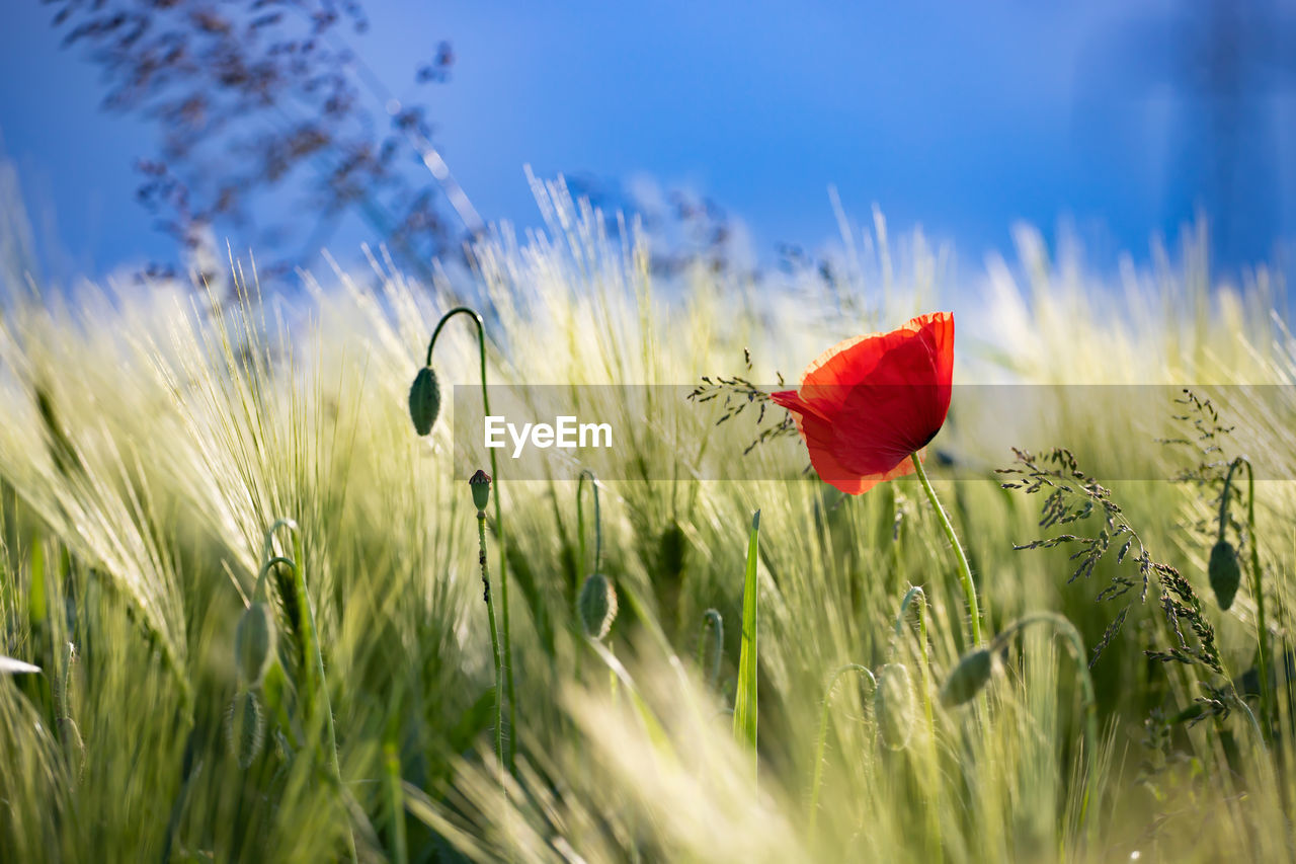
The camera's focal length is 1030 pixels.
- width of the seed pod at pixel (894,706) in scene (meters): 0.010
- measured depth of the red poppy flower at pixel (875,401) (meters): 0.284
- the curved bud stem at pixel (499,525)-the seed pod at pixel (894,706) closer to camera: seed pod
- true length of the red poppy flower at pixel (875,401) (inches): 2.2
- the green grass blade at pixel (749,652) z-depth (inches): 11.3
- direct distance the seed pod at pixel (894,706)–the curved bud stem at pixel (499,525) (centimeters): 12.7
